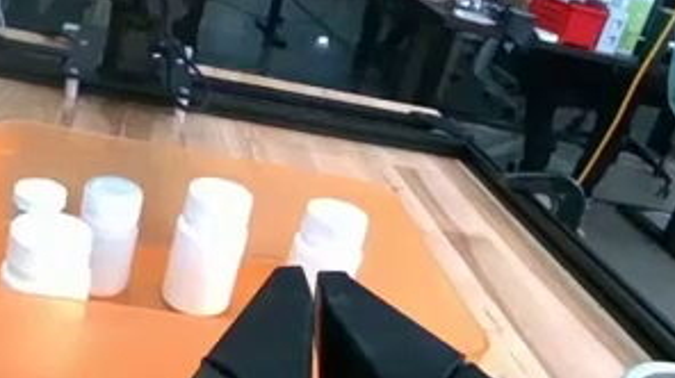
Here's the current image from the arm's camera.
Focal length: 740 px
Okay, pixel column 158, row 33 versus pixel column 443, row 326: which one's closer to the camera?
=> pixel column 443, row 326
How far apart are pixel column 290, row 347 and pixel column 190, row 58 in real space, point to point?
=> approx. 0.703 meters
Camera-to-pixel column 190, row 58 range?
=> approx. 0.747 meters
